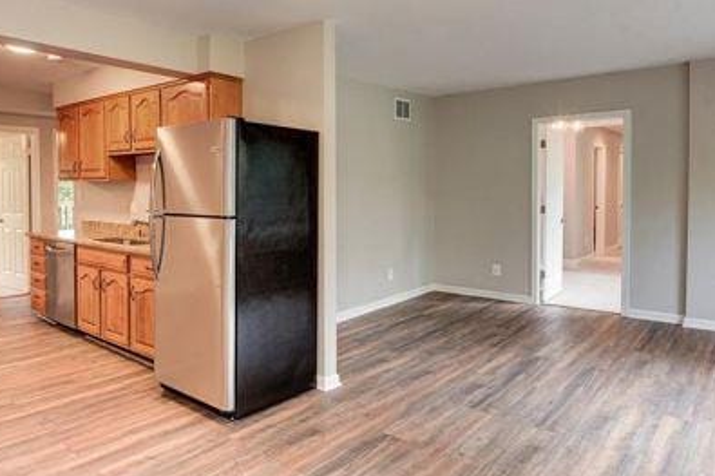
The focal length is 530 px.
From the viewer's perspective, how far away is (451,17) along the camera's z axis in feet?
11.7

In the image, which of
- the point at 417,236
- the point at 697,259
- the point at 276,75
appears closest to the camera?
the point at 276,75

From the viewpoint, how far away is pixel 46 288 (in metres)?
4.82

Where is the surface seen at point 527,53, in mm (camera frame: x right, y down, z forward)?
(1419, -1591, 4694)

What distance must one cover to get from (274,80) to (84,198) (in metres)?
3.01

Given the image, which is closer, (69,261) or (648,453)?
(648,453)

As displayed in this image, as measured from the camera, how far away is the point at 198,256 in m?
3.08

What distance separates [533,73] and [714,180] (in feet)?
5.98

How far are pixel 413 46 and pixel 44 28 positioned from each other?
8.91 feet

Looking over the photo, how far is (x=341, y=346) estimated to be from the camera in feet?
15.1

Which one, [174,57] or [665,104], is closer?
[174,57]

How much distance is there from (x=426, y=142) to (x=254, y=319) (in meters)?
4.17

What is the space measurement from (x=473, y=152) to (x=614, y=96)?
5.06 feet

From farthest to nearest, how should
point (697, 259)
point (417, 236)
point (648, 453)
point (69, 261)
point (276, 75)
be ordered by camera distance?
point (417, 236)
point (697, 259)
point (69, 261)
point (276, 75)
point (648, 453)

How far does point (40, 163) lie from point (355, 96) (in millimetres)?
4055

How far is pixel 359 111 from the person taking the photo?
5501mm

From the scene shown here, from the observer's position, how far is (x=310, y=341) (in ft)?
11.7

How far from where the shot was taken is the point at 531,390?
383 centimetres

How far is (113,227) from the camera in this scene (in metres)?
5.07

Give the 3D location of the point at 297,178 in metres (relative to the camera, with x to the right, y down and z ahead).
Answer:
(-0.40, -0.39, 3.36)

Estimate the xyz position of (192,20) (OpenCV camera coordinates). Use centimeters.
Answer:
(-110, -145, 332)

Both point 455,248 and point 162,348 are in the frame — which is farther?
point 455,248

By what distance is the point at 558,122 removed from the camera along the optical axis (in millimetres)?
6117
